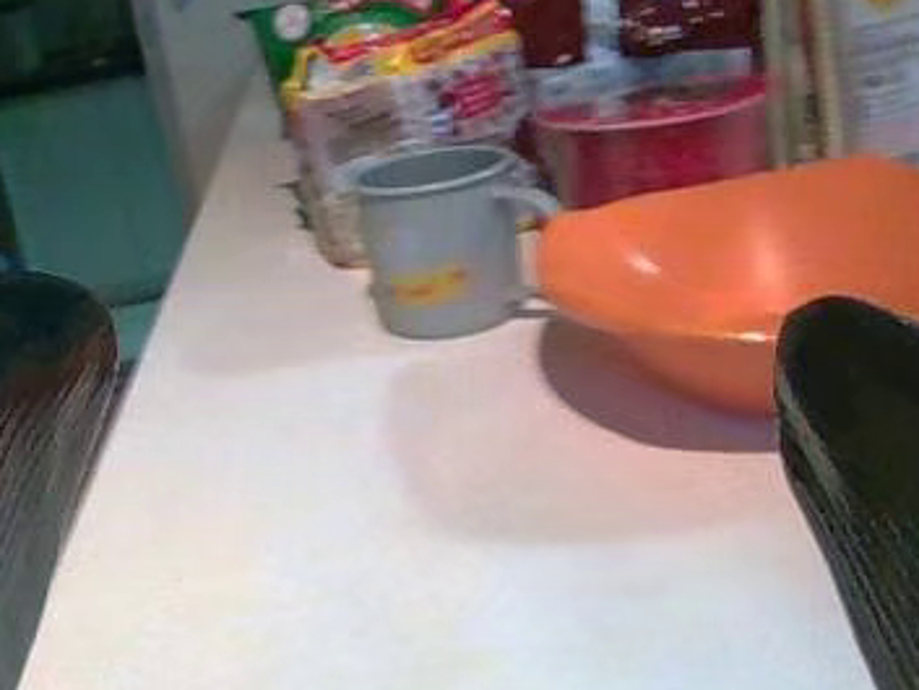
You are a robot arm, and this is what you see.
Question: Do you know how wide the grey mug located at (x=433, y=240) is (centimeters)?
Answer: About 9.5 centimeters

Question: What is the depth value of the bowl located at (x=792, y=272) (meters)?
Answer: About 0.457 meters

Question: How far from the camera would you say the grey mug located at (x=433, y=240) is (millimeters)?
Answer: About 500 millimeters

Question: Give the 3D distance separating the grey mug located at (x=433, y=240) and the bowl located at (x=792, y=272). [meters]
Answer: About 0.159 meters

